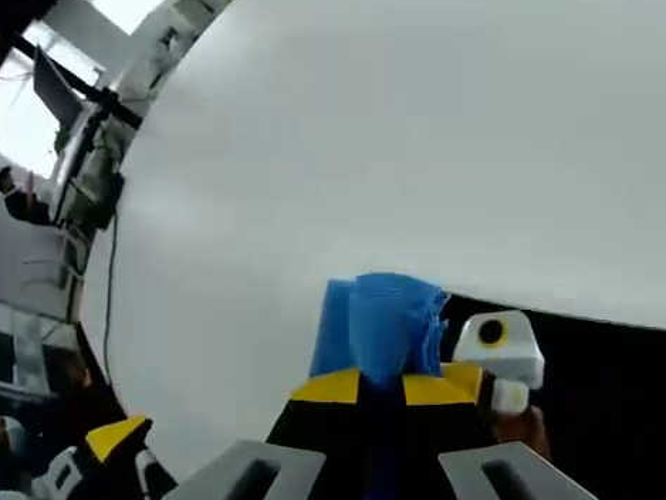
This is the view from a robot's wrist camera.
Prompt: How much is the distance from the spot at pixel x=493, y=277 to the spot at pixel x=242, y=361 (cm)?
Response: The distance is about 15.8 centimetres.

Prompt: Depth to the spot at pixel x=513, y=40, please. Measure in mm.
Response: Depth: 147 millimetres.

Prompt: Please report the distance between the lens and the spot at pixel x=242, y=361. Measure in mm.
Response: Roughly 182 millimetres from the viewpoint.

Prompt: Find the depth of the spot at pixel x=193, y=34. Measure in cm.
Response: The camera is 318.3 centimetres from the spot at pixel x=193, y=34.

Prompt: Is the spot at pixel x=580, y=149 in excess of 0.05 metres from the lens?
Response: yes

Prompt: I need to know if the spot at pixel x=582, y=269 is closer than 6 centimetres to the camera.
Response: no

